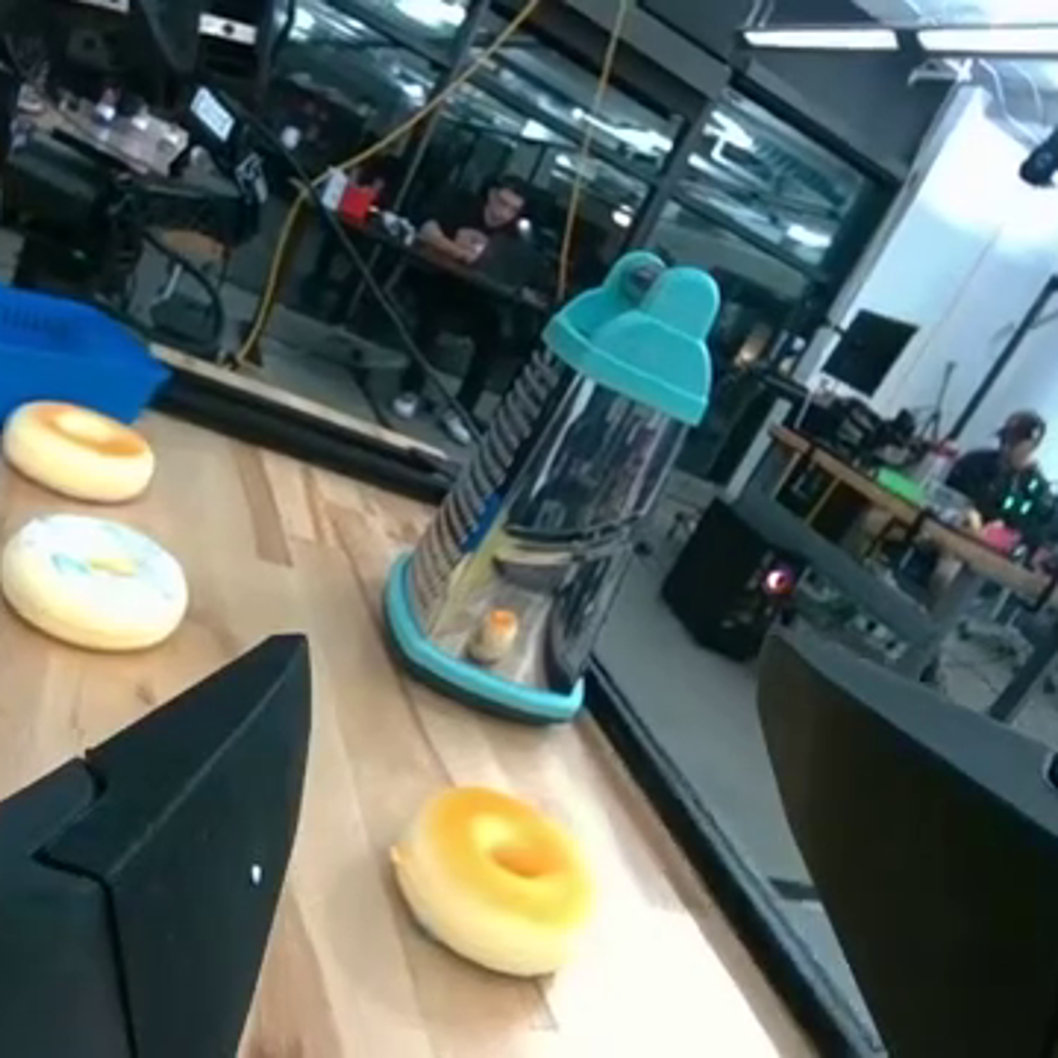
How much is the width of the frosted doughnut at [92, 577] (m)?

0.077 m, roughly.

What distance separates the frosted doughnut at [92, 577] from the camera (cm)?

Approximately 41.2 cm.

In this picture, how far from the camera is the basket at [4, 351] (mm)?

I'd estimate 533 mm.

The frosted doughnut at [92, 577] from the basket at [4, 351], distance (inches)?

Around 7.7 in, point to point.

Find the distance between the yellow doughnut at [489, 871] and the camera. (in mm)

It's 355 mm away.

